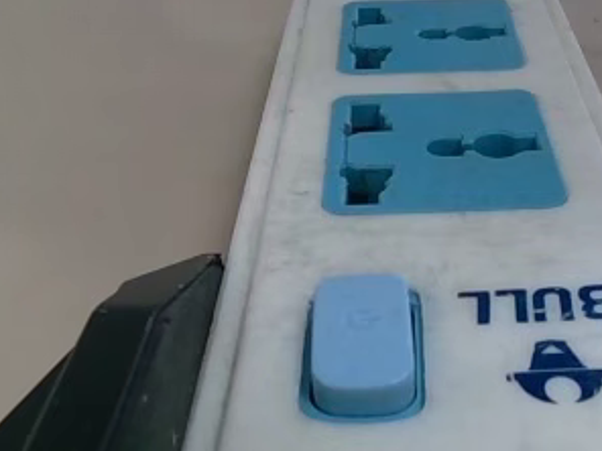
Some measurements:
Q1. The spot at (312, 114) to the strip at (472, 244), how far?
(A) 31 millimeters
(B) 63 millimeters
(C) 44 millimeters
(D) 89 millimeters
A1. (C) 44 millimeters

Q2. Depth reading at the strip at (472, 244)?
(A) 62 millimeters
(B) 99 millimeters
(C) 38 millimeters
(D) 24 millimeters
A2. (B) 99 millimeters

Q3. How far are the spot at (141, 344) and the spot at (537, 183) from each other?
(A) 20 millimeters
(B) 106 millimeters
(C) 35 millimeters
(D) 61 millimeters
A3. (D) 61 millimeters

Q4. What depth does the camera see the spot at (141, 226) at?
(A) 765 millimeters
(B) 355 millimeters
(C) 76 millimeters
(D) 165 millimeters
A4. (D) 165 millimeters

